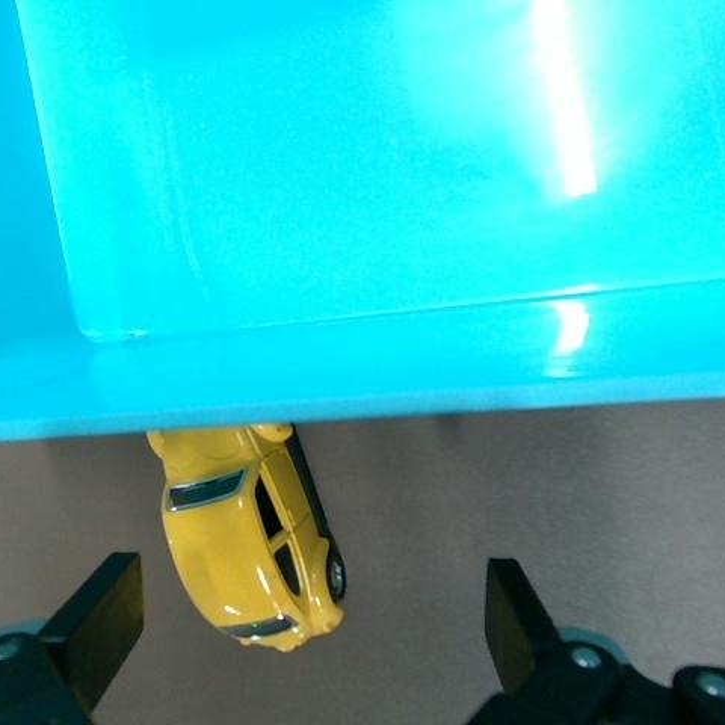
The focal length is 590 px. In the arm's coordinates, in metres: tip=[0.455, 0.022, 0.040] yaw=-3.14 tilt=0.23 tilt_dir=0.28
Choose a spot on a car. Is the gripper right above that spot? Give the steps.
Car: pixel (259, 562)
Going straight down, the gripper lands at: (354, 518)
Gap right in the image ≈ -0.023 m
Gap up in the image ≈ -0.002 m
Image right, in the arm's axes = (cos(yaw), sin(yaw)) = (cos(-3.14), sin(-3.14)) = (-1.000, -0.002)
Image up, in the arm's axes = (-sin(yaw), cos(yaw)) = (0.002, -1.000)
Move = gap right × image right + gap up × image up = -0.023 × (-1.000, -0.002) + (-0.002) × (0.002, -1.000) = (0.023, 0.002) m
New position = tip + move = (0.455, 0.022) + (0.023, 0.002) = (0.478, 0.024) m
Distance to move = √(0.023² + 0.002²) = 0.023 m
Lined up (within 0.02 m)? 0.023 ≥ 0.02, so no
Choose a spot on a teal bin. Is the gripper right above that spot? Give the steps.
Teal bin: pixel (157, 212)
Going straight down, the gripper lands at: (354, 518)
Gap right in the image ≈ -0.069 m
Gap up in the image ≈ 0.112 m
Image right, in the arm's axes = (cos(yaw), sin(yaw)) = (cos(-3.14), sin(-3.14)) = (-1.000, -0.002)
Image up, in the arm's axes = (-sin(yaw), cos(yaw)) = (0.002, -1.000)
Move = gap right × image right + gap up × image up = -0.069 × (-1.000, -0.002) + 0.112 × (0.002, -1.000) = (0.069, -0.112) m
New position = tip + move = (0.455, 0.022) + (0.069, -0.112) = (0.524, -0.090) m
Distance to move = √(0.069² + (-0.112)²) = 0.132 m
Lined up (within 0.02 m)? 0.132 ≥ 0.02, so no
